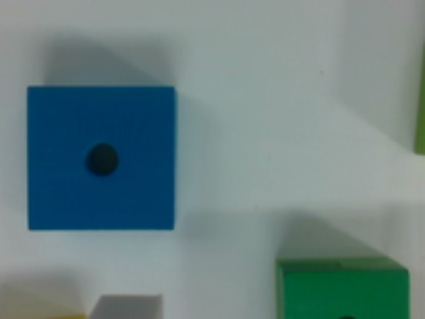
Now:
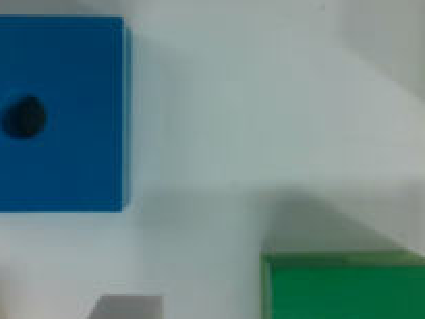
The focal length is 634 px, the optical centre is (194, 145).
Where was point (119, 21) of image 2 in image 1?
[171, 90]
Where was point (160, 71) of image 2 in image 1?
[199, 121]
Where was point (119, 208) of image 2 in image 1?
[171, 227]
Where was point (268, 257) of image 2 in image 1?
[281, 263]
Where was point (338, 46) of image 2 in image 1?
[335, 102]
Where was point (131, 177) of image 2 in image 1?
[177, 201]
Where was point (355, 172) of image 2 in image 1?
[348, 198]
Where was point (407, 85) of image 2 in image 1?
[387, 132]
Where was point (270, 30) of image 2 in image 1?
[283, 90]
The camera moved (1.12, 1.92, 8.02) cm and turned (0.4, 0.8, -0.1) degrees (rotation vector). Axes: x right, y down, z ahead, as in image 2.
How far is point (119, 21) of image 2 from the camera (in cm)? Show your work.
Match in image 1: (171, 90)
Lens distortion: small
Corrected for the turn = (171, 90) rotated by (-0.4, -0.8, 0.1) degrees = (162, 94)
Shift in y = 94 - 21 = 73 px
Pixels from centre = 94 - 145 = -51 px
Depth = (focal length × move down - pixels from centre × move ahead) / shift = (634 × 1.92 - (-51) × 8.02) / 73 = (1217.28 - (-409.02)) / 73 = 1626.3 / 73 = 22.3 cm
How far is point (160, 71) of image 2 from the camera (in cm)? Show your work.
Match in image 1: (199, 121)
Lens distortion: small
Corrected for the turn = (199, 121) rotated by (-0.4, -0.8, 0.1) degrees = (190, 125)
Shift in y = 125 - 71 = 54 px
Pixels from centre = 125 - 145 = -20 px
Depth = (focal length × move down - pixels from centre × move ahead) / shift = (634 × 1.92 - (-20) × 8.02) / 54 = (1217.28 - (-160.4)) / 54 = 1377.68 / 54 = 25.5 cm
